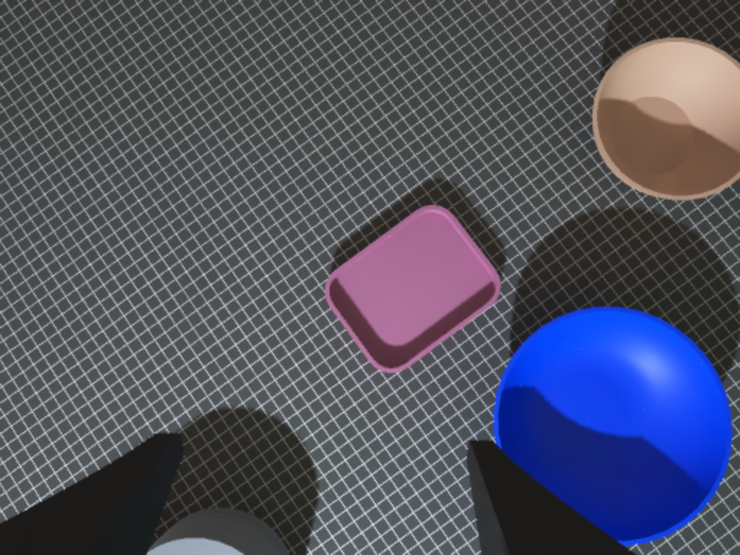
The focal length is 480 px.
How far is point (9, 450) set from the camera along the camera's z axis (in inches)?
14.14

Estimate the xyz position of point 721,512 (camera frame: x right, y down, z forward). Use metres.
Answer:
(0.249, 0.166, 0.336)

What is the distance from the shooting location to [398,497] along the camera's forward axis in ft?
1.13

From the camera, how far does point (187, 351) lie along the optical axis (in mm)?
360

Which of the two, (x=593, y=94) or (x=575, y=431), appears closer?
(x=575, y=431)

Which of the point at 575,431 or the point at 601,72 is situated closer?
the point at 575,431

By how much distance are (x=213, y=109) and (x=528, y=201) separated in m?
0.26

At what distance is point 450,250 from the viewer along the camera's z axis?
35.5 cm

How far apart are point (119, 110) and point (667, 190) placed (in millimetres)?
417

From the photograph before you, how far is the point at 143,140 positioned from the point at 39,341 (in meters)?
0.17

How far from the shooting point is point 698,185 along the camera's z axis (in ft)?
1.09

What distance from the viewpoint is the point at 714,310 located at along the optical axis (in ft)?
1.14

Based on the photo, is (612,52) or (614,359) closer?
(614,359)

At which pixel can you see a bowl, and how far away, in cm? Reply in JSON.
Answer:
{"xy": [617, 419], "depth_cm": 34.0}

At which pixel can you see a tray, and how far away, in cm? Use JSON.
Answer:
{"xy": [412, 288], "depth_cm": 35.4}

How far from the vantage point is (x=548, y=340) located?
0.33 meters

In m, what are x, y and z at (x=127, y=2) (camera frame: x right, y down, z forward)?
(-0.196, -0.222, 0.384)

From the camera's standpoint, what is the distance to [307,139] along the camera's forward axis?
14.53 inches

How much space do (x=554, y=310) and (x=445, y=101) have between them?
178 mm
